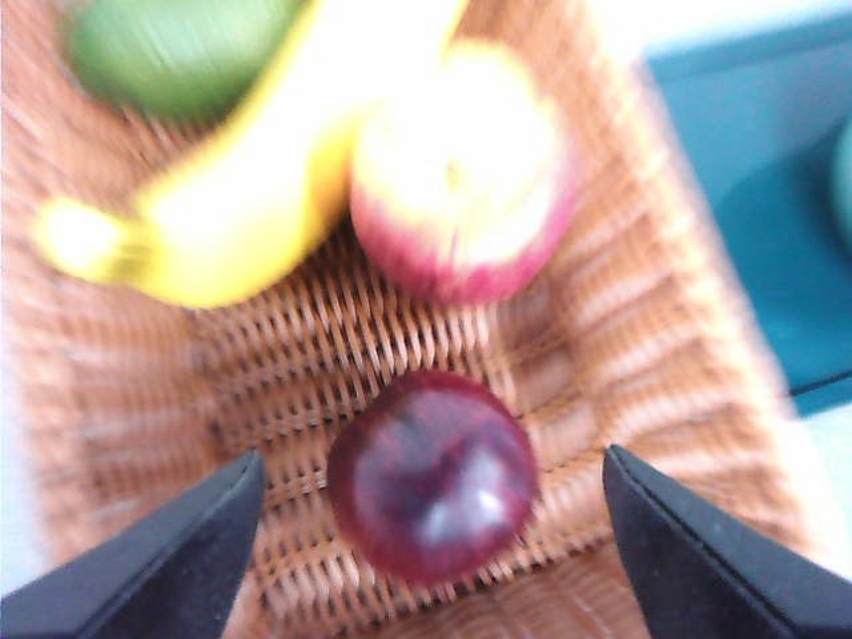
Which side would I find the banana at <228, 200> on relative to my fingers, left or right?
left
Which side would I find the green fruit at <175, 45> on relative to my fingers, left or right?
left
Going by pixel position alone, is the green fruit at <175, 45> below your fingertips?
no
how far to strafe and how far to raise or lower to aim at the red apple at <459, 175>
right 6 mm, then up 50 mm
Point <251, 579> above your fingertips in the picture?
no
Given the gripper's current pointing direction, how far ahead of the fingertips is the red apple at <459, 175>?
about 68 mm
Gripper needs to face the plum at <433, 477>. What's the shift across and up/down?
left 2 mm, then down 21 mm
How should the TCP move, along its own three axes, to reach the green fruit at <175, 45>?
left 84 mm, then up 85 mm, then forward 107 mm
